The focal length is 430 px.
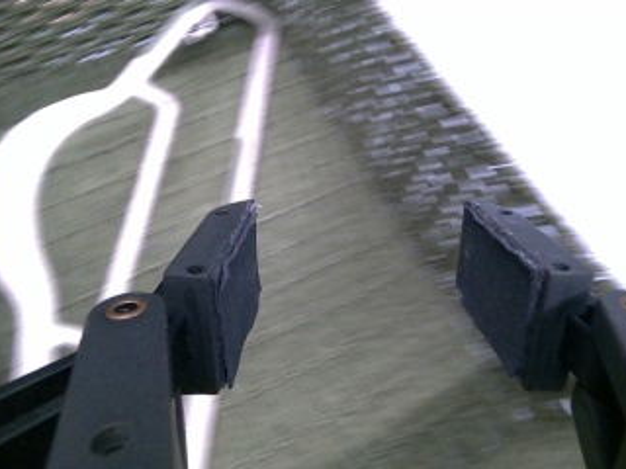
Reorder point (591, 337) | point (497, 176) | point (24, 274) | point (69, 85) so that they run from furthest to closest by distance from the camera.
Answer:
point (69, 85)
point (24, 274)
point (497, 176)
point (591, 337)

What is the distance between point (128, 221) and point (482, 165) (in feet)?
0.72

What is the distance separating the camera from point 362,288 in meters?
0.27

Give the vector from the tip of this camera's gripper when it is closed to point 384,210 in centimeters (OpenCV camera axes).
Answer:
(3.9, -1.2, 18.3)

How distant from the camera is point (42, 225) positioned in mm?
280

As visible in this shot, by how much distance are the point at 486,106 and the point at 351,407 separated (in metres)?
0.26

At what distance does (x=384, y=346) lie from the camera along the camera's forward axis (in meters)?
0.25

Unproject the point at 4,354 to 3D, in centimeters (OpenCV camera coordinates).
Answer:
(-17.3, 6.8, 24.5)

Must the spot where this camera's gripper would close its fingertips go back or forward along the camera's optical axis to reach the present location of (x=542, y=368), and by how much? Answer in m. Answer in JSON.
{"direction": "back", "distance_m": 0.029}

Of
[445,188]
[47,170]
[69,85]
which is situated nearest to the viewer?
[445,188]

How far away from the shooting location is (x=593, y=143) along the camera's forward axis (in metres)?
0.34

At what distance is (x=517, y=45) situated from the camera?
378mm

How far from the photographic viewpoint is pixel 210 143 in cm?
31.0

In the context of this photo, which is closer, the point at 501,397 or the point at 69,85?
the point at 501,397

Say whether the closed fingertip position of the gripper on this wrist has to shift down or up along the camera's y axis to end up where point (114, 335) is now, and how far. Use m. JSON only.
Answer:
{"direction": "down", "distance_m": 0.020}

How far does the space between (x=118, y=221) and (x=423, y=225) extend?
0.642 feet

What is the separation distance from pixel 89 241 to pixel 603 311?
0.927 ft

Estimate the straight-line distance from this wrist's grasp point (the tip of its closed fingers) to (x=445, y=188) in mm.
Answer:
130

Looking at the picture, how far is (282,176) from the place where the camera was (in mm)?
300

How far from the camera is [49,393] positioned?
0.07m

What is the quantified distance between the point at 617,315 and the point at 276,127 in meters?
0.28

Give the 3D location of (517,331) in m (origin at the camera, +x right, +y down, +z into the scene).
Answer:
(0.040, 0.019, 0.081)

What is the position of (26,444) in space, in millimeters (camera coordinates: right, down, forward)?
(-41, 30, 62)

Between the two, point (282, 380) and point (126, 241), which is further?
point (126, 241)

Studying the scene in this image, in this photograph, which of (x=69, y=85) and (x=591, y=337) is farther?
(x=69, y=85)

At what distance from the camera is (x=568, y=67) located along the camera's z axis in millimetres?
371

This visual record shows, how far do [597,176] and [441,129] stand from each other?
0.20m
